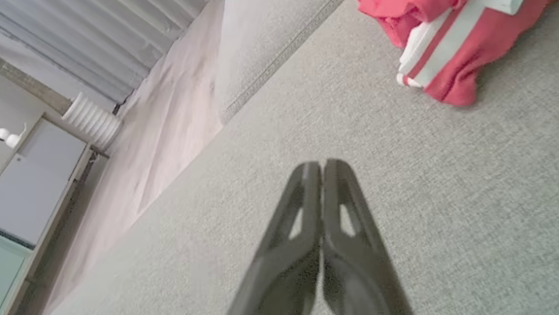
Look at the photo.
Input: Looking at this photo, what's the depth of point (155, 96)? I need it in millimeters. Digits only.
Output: 3227
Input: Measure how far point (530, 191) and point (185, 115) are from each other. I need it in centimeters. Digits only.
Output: 222.9
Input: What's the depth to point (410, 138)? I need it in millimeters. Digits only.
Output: 230
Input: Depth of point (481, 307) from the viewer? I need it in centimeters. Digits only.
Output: 16.3
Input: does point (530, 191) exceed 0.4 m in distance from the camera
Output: No.
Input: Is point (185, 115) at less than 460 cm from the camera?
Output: Yes.
